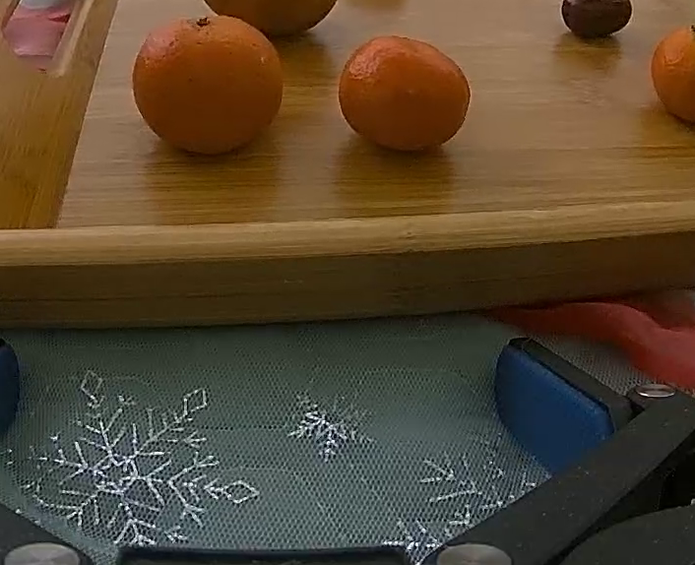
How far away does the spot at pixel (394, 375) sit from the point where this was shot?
154 millimeters.
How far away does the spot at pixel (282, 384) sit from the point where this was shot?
150 millimeters.
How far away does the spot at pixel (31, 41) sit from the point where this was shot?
239 millimeters.
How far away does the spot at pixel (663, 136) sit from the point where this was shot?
221 millimeters.
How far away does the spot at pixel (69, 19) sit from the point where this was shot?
247 millimeters.
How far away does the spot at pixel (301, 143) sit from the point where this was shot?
203 millimeters.
